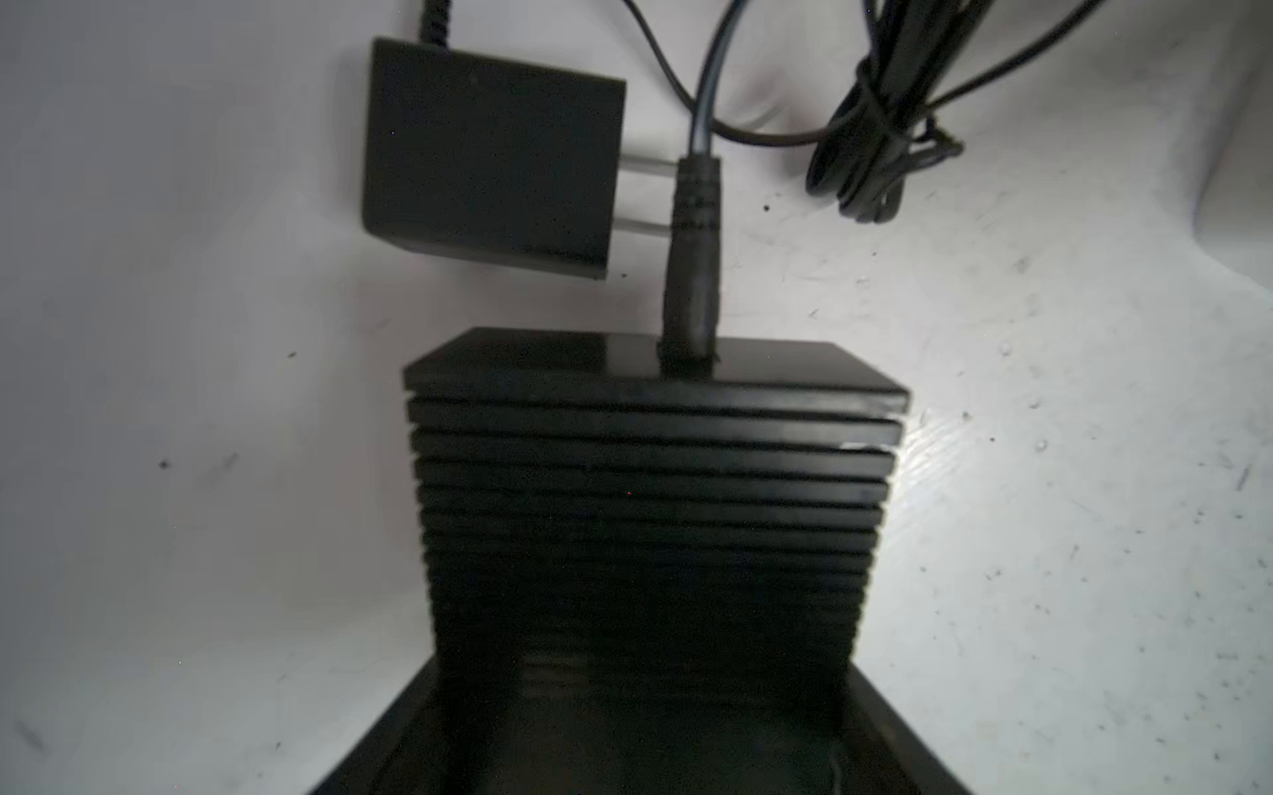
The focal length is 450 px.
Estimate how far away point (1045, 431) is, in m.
0.128
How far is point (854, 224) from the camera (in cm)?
11.7
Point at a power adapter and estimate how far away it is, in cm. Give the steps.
Position in the image: (492, 139)
Opposite edges: (366, 138), (617, 176)
Size in pixels = √((617 − 366)² + (176 − 138)²) = 254 px
Real size ≈ 4.8 cm
Depth = focal length × real size / size in pixels = 450 × 4.8 / 254 = 8.5 cm
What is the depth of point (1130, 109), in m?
0.120
